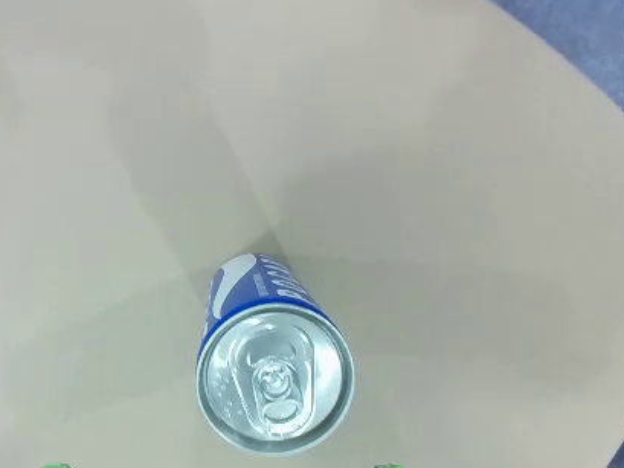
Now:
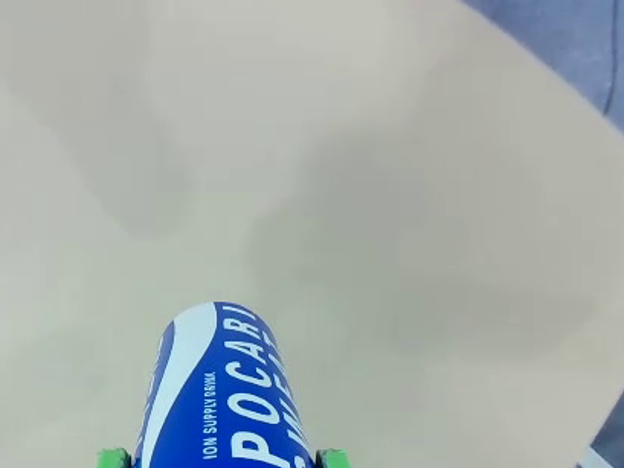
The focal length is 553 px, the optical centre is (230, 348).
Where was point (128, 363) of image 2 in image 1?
[103, 363]
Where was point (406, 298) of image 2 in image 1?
[408, 296]
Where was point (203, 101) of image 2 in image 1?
[186, 79]
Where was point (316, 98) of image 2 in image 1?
[308, 76]
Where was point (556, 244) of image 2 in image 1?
[572, 240]
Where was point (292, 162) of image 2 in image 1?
[281, 145]
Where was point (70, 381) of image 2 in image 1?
[42, 381]
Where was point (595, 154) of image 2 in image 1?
[614, 144]
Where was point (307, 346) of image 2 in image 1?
hidden
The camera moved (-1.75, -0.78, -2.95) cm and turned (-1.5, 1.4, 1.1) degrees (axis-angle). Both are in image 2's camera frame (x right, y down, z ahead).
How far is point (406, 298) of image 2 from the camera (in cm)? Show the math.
In image 1: (408, 296)
Lens distortion: too large to triangulate
Depth by eye ≈ 33.3 cm
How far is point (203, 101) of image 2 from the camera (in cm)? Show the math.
In image 1: (186, 79)
Lens distortion: too large to triangulate
Depth by eye ≈ 29.4 cm
